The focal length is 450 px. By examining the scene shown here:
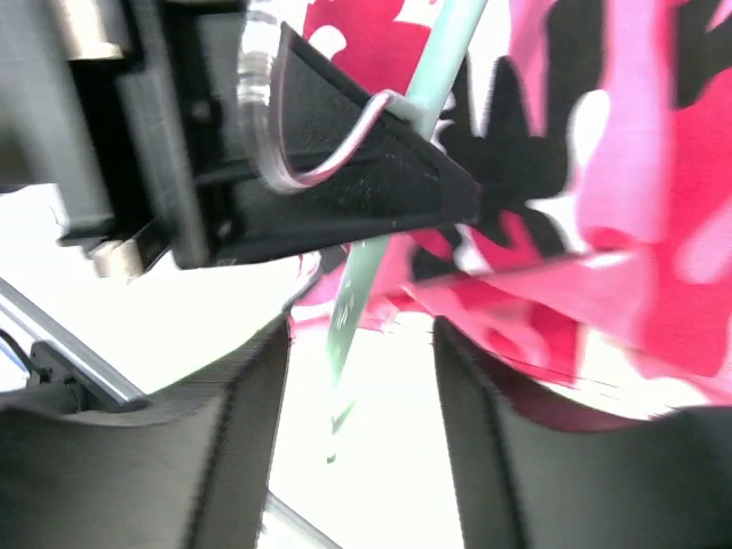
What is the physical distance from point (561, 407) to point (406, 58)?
0.197m

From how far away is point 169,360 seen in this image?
1.247 feet

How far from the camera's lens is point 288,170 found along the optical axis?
0.121 m

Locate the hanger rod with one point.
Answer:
(352, 292)

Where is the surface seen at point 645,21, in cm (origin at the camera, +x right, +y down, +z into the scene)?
(10.6, -9.6, 16.9)

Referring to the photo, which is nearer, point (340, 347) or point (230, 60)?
point (230, 60)

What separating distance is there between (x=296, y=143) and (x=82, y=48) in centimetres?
5.1

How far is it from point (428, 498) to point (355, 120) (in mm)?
220

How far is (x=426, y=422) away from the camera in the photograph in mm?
255

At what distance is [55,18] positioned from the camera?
0.291 feet

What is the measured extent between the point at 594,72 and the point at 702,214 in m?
0.070

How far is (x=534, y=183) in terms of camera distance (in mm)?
200

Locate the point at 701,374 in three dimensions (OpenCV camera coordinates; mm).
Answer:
(134, 40, 178)

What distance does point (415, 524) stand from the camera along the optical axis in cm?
26.1

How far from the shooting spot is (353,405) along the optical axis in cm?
28.1

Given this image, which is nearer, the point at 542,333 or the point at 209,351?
the point at 542,333

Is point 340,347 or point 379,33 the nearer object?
point 340,347

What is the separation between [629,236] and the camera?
0.180 metres
